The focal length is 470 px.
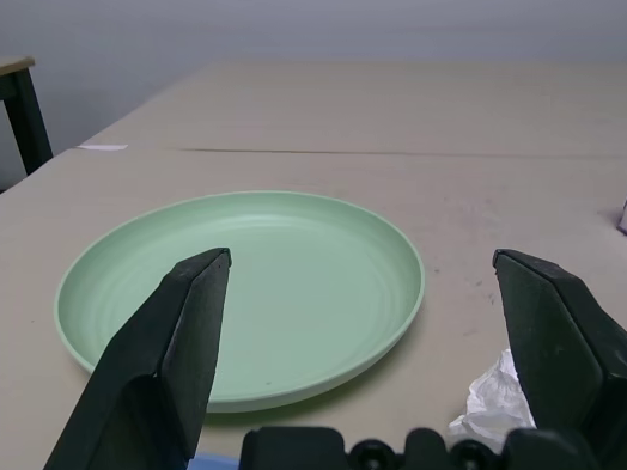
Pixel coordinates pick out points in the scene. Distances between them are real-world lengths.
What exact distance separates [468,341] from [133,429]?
0.640 ft

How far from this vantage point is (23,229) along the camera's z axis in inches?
14.07

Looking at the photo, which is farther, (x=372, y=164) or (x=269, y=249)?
(x=372, y=164)

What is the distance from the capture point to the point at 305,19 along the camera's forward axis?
1147 millimetres

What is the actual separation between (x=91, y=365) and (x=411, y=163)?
1.150 feet

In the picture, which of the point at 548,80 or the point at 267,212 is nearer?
the point at 267,212

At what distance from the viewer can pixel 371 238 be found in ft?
0.98

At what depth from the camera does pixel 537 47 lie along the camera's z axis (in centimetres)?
104.1

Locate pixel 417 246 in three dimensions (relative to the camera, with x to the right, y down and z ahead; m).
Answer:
(0.072, 0.008, 0.322)

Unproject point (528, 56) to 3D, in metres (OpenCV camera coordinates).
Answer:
(0.496, -0.412, 1.058)

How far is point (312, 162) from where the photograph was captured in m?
0.47

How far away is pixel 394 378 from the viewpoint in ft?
0.71

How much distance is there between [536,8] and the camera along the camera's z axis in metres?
1.01

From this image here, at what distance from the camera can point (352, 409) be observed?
202mm

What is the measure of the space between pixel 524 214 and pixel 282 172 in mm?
218

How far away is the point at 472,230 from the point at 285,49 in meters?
1.00

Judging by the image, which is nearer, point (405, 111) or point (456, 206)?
point (456, 206)
